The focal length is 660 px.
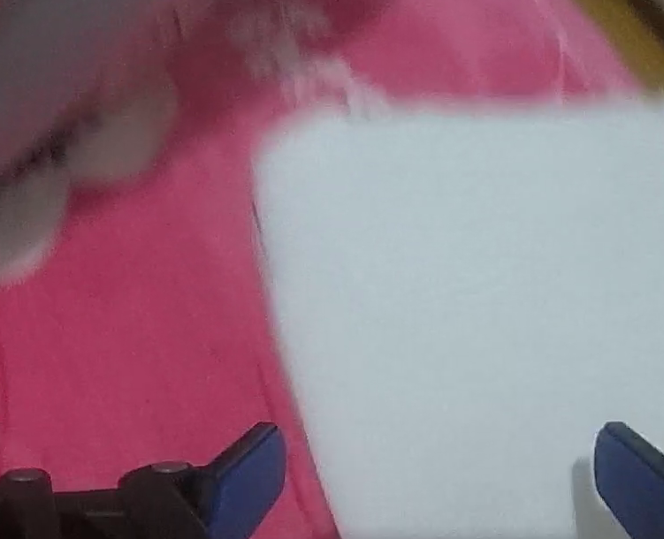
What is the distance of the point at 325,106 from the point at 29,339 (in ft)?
0.692

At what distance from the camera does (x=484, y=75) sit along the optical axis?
0.405 m

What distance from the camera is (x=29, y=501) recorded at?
3.37 inches

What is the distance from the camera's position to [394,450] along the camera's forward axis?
0.180m

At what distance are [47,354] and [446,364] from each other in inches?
7.85

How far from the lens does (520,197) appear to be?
8.84 inches

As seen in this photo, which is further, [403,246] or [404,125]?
[404,125]

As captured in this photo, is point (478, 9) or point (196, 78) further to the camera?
point (478, 9)

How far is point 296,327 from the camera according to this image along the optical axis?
0.657ft

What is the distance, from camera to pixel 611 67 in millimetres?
432

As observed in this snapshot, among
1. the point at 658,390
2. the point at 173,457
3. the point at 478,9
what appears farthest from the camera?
the point at 478,9

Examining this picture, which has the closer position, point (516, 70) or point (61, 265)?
point (61, 265)

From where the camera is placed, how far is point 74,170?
0.351m

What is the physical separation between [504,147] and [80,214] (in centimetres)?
22.4

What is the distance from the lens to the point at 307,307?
0.666 feet

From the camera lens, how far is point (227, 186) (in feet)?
1.142

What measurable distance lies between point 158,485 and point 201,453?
0.187 meters

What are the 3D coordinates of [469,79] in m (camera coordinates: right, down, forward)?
(0.085, -0.121, 0.401)

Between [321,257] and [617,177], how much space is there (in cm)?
11.6

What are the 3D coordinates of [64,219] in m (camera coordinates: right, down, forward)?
(-0.145, -0.027, 0.335)

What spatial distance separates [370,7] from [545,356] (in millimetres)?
325

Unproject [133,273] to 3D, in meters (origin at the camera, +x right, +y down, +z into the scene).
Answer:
(-0.099, 0.002, 0.319)

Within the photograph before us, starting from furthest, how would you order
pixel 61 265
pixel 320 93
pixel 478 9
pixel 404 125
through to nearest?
pixel 478 9 > pixel 320 93 > pixel 61 265 > pixel 404 125
